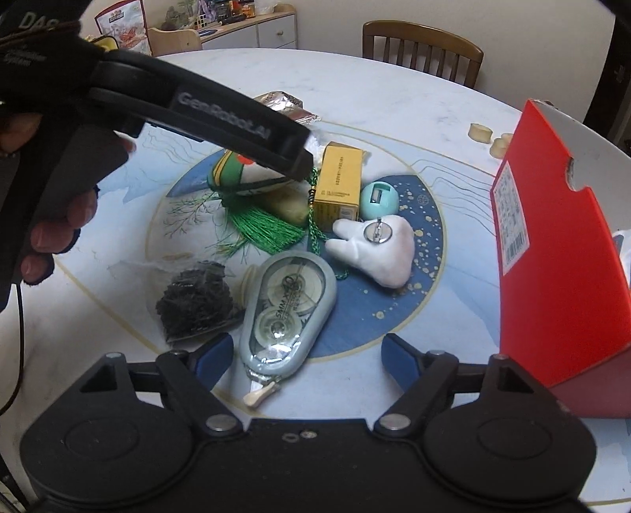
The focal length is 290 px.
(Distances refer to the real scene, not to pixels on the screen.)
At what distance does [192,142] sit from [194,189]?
9.2 cm

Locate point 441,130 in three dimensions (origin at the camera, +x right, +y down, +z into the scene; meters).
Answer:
(0.166, -0.174, 0.312)

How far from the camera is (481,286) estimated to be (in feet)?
0.62

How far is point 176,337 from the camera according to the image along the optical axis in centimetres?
16.0

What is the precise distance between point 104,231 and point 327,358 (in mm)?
232

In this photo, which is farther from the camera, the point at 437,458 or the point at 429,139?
the point at 429,139

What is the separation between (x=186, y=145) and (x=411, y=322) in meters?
0.30

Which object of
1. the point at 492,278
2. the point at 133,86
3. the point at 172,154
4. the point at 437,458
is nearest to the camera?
the point at 437,458

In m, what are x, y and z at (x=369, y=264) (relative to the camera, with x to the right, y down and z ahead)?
(0.037, -0.003, 0.181)

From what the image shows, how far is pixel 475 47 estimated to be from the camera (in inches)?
26.73

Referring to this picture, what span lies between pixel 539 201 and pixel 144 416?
8.78 inches

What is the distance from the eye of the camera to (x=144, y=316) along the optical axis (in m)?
0.18

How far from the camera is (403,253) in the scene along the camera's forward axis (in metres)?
0.18

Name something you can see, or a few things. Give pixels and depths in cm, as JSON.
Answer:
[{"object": "yellow box", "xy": [338, 185], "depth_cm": 20.1}]

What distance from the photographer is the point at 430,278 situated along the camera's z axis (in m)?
0.20

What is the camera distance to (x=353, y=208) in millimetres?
193

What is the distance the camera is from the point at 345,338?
0.567 ft

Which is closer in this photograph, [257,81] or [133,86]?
[133,86]
